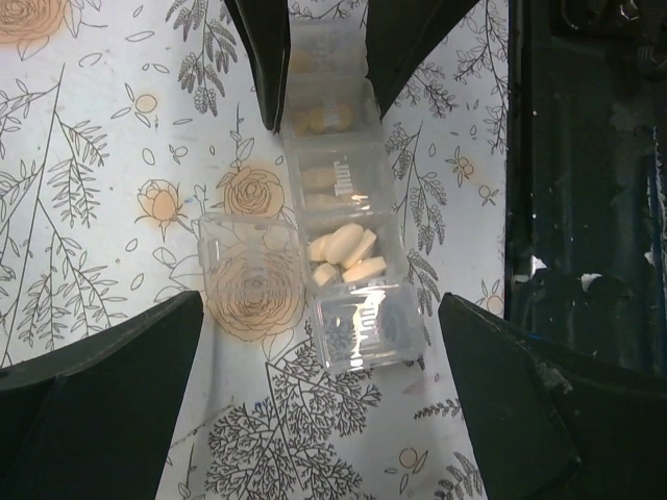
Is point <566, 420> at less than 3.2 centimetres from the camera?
nope
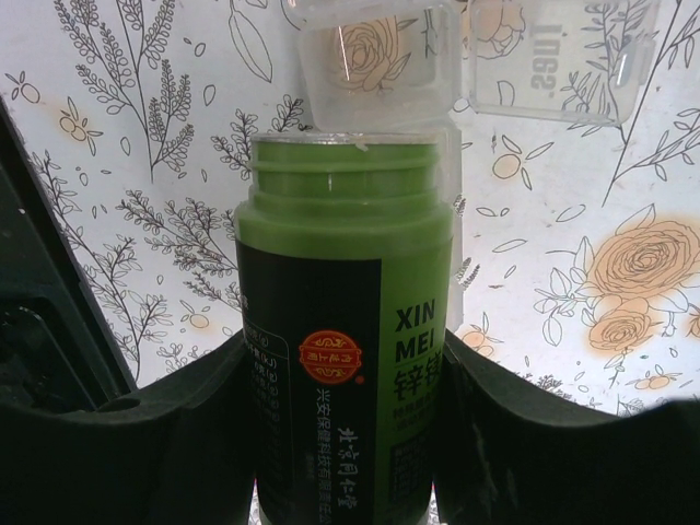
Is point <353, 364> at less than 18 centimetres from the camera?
yep
